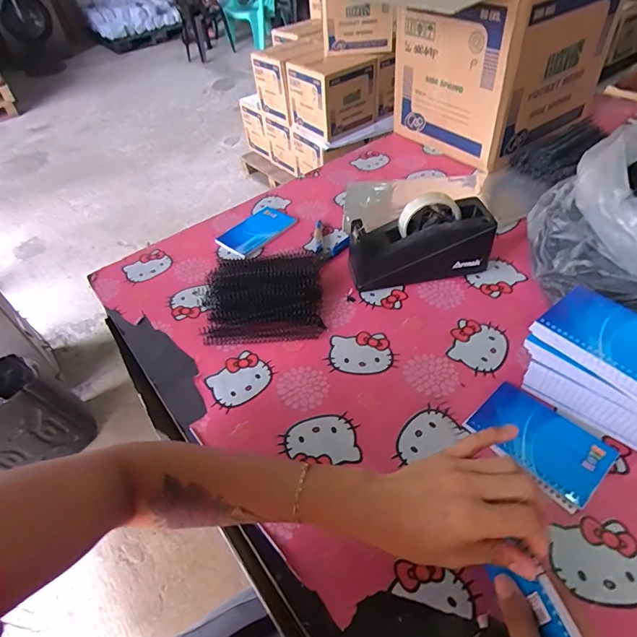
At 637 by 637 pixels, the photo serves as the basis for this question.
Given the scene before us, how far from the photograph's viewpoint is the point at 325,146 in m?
2.222

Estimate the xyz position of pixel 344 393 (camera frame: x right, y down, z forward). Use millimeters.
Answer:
(33, 93, 534)

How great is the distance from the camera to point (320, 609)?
379mm

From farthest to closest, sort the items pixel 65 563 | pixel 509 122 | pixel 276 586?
1. pixel 509 122
2. pixel 276 586
3. pixel 65 563

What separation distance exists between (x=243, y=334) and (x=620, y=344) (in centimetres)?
44.2

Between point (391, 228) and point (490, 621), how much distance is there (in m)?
0.486

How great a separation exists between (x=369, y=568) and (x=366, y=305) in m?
0.350

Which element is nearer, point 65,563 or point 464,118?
point 65,563

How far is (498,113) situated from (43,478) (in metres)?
0.871

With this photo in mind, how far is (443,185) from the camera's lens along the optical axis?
0.858 m

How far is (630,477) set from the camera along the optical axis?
0.433 meters

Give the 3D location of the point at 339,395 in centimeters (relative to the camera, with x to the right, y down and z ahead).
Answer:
(2.6, 9.5, 53.2)

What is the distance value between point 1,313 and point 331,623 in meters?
1.559

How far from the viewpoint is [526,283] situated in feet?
2.088

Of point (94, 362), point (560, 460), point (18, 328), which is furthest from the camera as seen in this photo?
point (94, 362)

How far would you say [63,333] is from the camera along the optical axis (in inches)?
77.80

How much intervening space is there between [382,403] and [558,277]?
0.275 metres

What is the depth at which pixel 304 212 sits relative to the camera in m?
0.821

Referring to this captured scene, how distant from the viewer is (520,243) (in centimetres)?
71.0

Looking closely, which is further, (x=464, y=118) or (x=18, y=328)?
(x=18, y=328)

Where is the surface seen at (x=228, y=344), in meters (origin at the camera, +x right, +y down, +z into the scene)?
(-0.126, 0.036, 0.600)

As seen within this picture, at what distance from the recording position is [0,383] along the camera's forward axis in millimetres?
1392

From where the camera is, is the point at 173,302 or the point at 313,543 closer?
the point at 313,543
